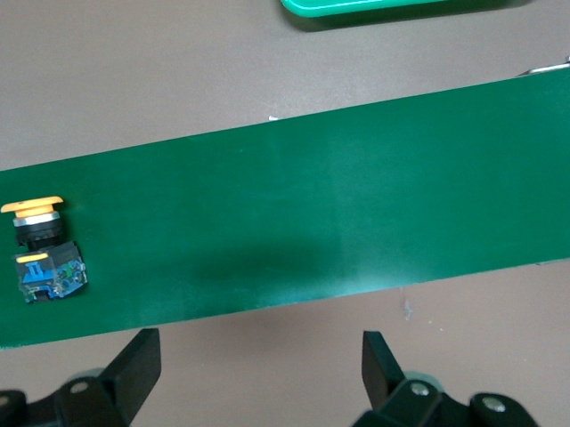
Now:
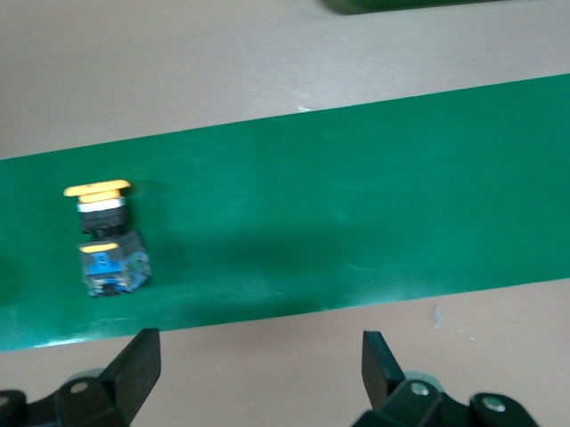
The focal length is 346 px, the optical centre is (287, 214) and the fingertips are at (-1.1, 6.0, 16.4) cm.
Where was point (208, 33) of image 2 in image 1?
[183, 52]
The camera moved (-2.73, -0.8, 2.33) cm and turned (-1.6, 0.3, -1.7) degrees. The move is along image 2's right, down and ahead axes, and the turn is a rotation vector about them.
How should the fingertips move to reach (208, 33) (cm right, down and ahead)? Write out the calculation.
In image 1: (183, 52)
Lens distortion: small
With the camera's turn undone = (183, 52) rotated by (1.6, -0.3, 1.7) degrees = (185, 37)
Parallax in x = 185 − 208 = -23 px
Pixels from centre = 185 − 287 = -102 px
Depth = (focal length × move right − pixels from centre × move ahead) ÷ parallax = (346 × (-2.73) − (-102) × 2.33) ÷ (-23) = (-944.58 − (-237.66)) ÷ (-23) = -706.92 ÷ (-23) = 30.7 cm
Right of the camera ≈ -7.0 cm
Down from the camera ≈ -16.3 cm
Offset = (right, down, depth) − fingertips = (-7.0, -16.3, 30.7) − (-1.1, 6.0, 16.4) = (-5.9, -22.3, 14.3) cm
Is that point where the fingertips would close? no
